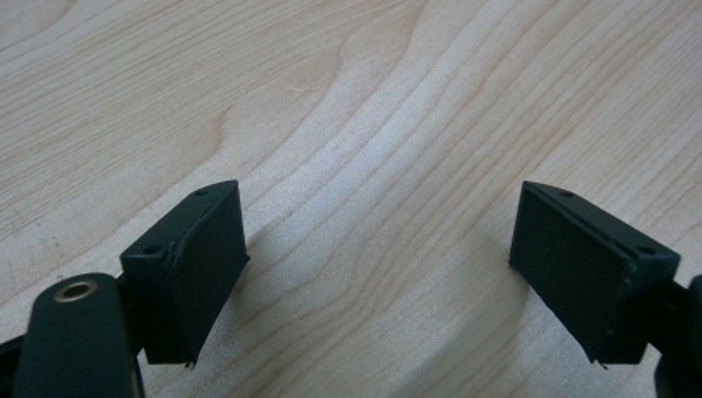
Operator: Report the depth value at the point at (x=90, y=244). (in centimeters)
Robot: 10.3 centimeters
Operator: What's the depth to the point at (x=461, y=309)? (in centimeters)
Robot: 9.5 centimeters
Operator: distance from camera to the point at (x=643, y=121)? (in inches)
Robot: 4.9 inches
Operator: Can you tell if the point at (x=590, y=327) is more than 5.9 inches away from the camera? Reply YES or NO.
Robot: NO
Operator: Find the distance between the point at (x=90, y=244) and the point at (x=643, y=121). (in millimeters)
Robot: 182 millimeters
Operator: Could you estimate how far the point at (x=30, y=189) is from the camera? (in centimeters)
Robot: 11.0 centimeters
